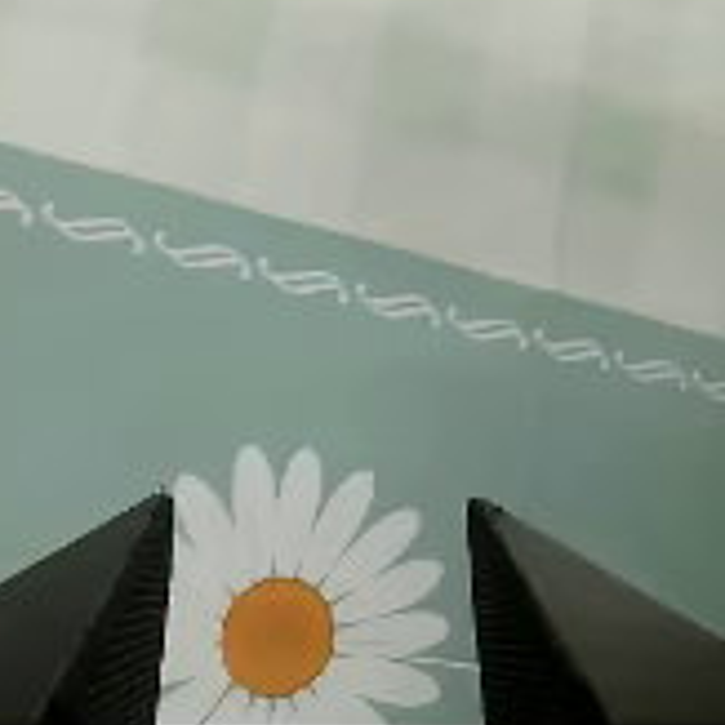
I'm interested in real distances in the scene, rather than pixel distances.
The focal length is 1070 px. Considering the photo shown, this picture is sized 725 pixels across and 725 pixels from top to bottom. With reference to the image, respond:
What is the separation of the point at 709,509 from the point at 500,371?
10.3 centimetres

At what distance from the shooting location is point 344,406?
0.354m

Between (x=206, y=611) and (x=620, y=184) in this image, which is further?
(x=620, y=184)

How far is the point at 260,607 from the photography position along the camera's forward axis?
336 millimetres

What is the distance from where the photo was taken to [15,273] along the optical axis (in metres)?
0.316

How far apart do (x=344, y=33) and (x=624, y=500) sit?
0.638 ft

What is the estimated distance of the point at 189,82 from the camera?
34.2 centimetres

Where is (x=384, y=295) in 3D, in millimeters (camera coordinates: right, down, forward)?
(8, -23, 363)

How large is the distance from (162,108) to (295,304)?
75 mm

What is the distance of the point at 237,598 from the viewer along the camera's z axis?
33.3 cm

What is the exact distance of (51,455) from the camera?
315 mm

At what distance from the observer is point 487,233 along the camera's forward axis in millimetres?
381

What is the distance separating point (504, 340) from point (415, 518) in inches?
2.81

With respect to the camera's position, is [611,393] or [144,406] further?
[611,393]

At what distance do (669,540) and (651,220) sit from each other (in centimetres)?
12.1

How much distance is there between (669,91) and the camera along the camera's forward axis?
0.415 metres

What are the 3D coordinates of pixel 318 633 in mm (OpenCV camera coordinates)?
(-14, 87, 342)

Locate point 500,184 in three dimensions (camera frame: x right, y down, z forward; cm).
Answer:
(4.9, -6.4, 38.4)

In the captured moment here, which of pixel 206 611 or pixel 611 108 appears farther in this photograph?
pixel 611 108

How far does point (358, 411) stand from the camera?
355mm

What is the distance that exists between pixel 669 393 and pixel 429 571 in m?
0.120
